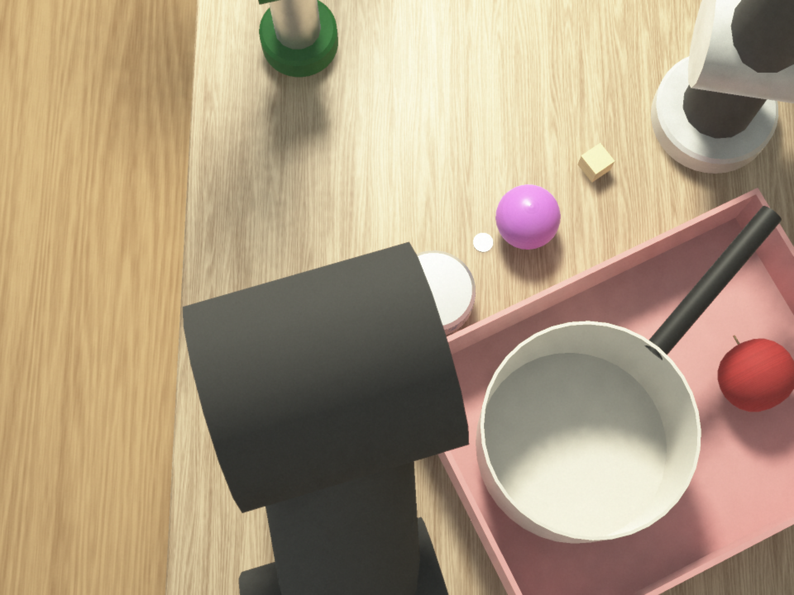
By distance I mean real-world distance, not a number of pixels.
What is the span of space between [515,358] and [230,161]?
15.07 inches

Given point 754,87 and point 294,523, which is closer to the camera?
point 294,523

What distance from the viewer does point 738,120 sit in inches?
45.74

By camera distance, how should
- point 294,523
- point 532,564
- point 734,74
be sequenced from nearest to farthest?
point 294,523, point 734,74, point 532,564

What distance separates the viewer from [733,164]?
1.209 meters

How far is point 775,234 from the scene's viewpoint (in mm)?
1146

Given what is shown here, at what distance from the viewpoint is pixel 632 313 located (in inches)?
46.83

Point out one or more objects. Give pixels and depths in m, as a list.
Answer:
- ball (528, 216): 1.152 m
- coin (483, 242): 1.211 m

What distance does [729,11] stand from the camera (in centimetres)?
103.6

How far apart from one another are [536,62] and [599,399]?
0.381m

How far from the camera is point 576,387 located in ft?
3.823

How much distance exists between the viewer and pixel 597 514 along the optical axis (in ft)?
3.716

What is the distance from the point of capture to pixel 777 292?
47.06 inches

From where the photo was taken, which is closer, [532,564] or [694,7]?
[532,564]

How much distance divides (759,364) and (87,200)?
1.298 meters

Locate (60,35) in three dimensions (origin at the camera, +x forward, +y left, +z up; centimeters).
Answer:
(209.8, 61.4, 47.9)

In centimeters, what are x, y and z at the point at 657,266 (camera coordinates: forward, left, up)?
(120.3, -27.3, 3.2)

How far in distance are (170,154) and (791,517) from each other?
1.318 meters
